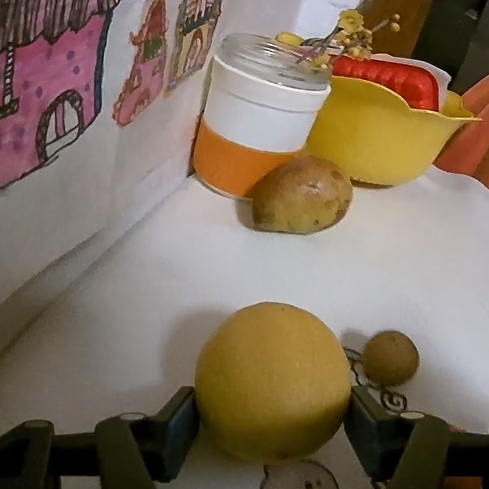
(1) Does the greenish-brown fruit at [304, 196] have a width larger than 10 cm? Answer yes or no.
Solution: no
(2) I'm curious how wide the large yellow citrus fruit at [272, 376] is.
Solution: 5.0 cm
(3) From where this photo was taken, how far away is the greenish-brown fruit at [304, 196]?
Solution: 27.1 cm
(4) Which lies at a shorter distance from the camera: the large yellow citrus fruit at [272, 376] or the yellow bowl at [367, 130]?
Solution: the large yellow citrus fruit
